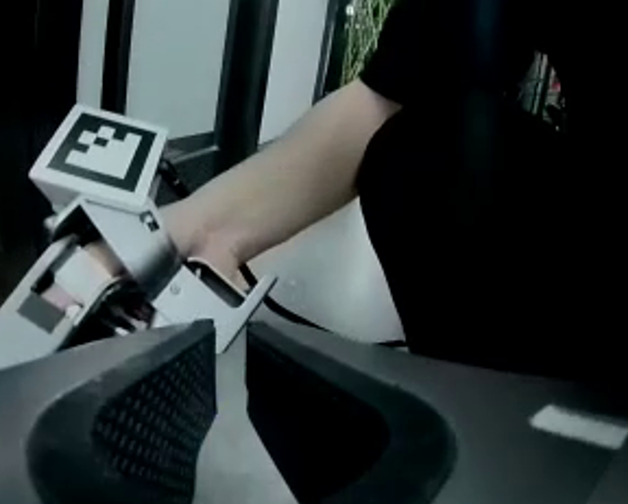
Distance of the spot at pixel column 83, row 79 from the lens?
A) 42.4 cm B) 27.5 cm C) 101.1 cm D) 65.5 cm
A
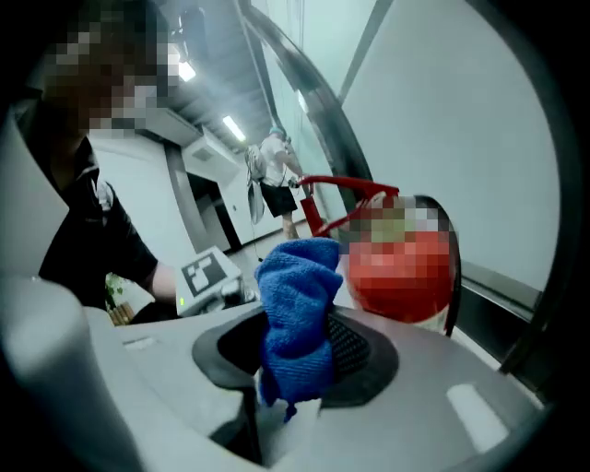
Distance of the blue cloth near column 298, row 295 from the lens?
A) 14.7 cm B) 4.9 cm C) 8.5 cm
C
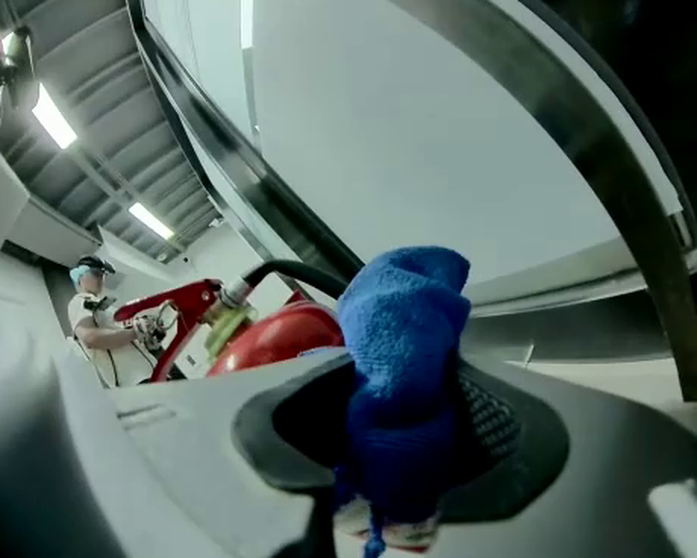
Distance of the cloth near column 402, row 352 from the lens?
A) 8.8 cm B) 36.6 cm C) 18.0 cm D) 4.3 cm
A
